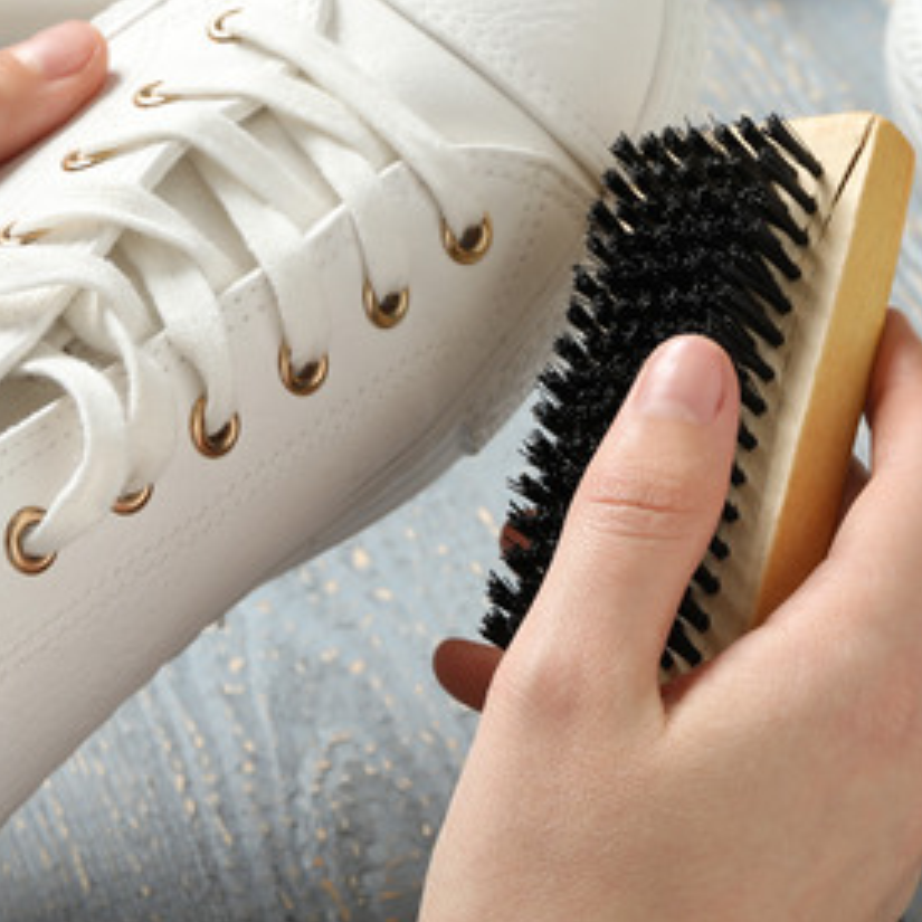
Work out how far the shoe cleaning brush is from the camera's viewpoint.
Approx. 0.538m.
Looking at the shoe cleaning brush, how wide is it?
Approx. 0.045m.
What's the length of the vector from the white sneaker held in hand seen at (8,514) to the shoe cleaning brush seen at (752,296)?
Approx. 0.114m.
